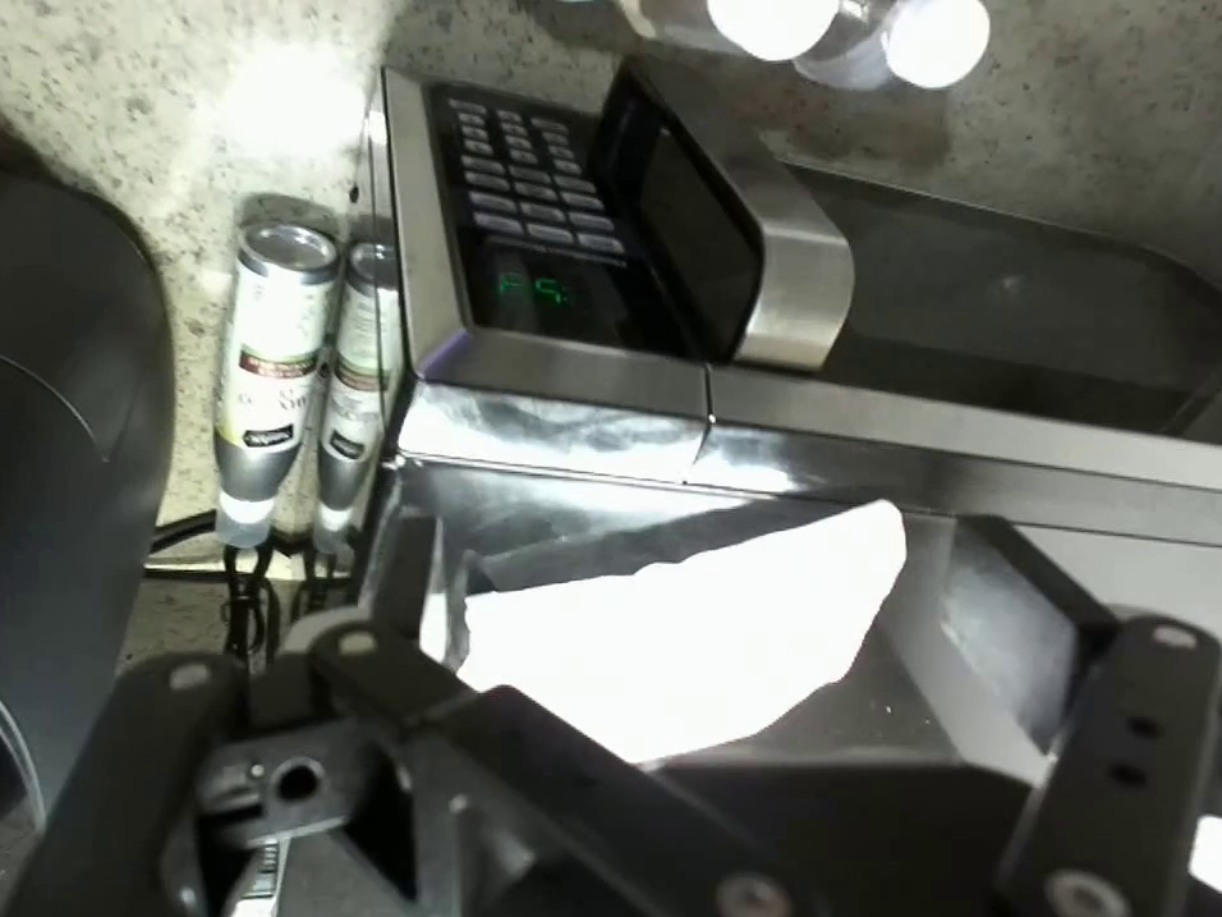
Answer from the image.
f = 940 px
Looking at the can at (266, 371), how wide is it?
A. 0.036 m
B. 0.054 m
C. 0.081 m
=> B
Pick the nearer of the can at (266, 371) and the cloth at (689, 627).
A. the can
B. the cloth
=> B
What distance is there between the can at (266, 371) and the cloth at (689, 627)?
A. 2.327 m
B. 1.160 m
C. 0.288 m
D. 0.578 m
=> C
